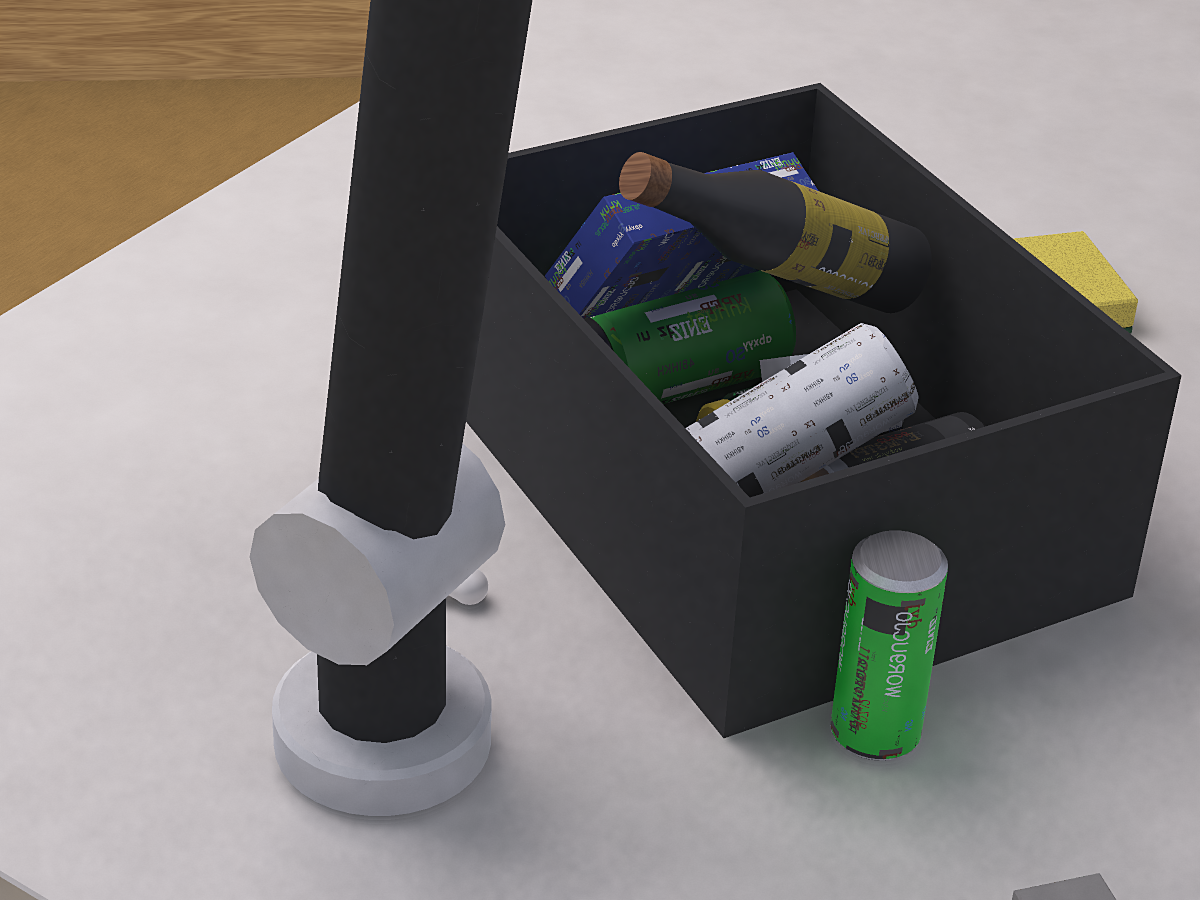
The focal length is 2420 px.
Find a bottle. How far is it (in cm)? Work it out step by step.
Position in the image: (789, 230)
Endpoints: (759, 269), (789, 181)
Span in the image = sqrt((789 - 759)^2 + (269 - 181)^2) = 93 px
True span ≈ 5.8 cm
Distance from the camera = focal length * true span / span in the image = 2420 * 5.8 / 93 = 150.9 cm
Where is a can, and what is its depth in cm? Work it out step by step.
Position in the image: (888, 644)
Endpoints: (841, 638), (934, 652)
Span in the image = sqrt((934 - 841)^2 + (652 - 638)^2) = 94 px
True span ≈ 5.2 cm
Distance from the camera = focal length * true span / span in the image = 2420 * 5.2 / 94 = 133.9 cm
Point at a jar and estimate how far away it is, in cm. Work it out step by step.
Position in the image: (702, 335)
Endpoints: (682, 292), (709, 390)
Span in the image = sqrt((709 - 682)^2 + (390 - 292)^2) = 102 px
True span ≈ 6.9 cm
Distance from the camera = focal length * true span / span in the image = 2420 * 6.9 / 102 = 163.7 cm
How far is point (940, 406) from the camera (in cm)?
166.4
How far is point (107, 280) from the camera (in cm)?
178.0
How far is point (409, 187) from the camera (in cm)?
111.6
